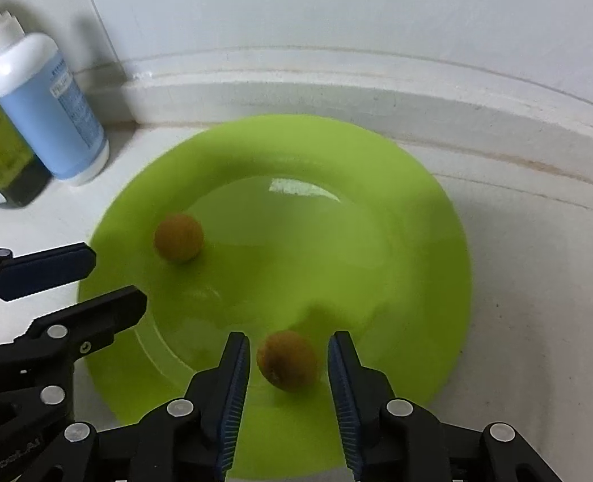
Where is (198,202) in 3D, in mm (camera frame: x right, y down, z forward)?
(-63, -25, 218)

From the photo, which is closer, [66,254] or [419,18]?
[66,254]

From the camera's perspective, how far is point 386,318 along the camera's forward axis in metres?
0.163

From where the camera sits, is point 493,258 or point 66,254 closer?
point 66,254

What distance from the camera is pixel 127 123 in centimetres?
28.5

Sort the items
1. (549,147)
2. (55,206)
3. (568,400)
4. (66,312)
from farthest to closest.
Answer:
1. (55,206)
2. (549,147)
3. (568,400)
4. (66,312)

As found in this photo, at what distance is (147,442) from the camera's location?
62mm

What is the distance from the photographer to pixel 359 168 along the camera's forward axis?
0.682 ft

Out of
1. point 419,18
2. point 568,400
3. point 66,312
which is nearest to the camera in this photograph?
point 66,312

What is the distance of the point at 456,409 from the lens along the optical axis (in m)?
0.143

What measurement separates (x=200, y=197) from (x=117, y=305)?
11.1 cm

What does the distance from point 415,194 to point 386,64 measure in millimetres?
92

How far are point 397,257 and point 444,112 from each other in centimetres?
11.1

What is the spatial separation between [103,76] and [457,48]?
0.286 m

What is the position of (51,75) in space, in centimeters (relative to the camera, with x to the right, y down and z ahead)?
(-16.7, -11.5, 17.7)

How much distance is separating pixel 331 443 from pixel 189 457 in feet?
0.272

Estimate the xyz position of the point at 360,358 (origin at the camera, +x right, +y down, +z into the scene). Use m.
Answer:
(0.030, 0.054, 0.155)

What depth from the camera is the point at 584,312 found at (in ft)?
0.513

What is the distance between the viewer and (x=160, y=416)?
71mm

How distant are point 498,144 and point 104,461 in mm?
271

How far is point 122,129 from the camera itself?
0.288 metres

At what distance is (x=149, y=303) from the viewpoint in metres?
0.183
